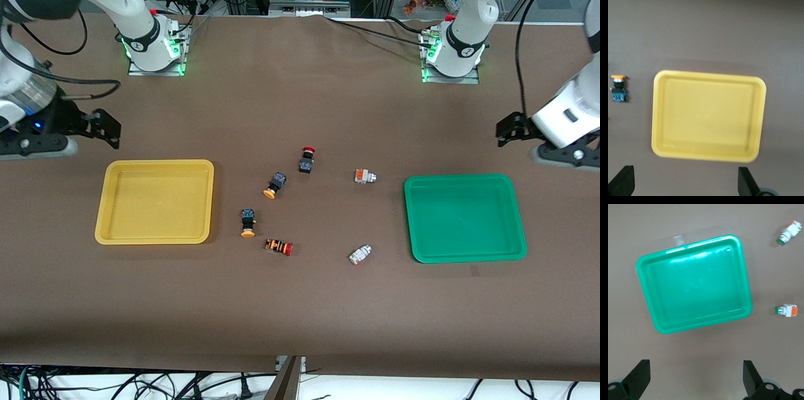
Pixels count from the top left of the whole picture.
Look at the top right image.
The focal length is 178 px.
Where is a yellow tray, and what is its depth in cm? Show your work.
Location: (708, 79)
Opposite edges: (652, 112), (762, 120)
Size in pixels = sqrt((762 - 652)^2 + (120 - 112)^2) = 110 px
Real size ≈ 33.3 cm
Distance = focal length * real size / size in pixels = 178 * 33.3 / 110 = 53.9 cm
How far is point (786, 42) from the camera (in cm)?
52.8
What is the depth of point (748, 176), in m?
0.129
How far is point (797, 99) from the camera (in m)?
0.551
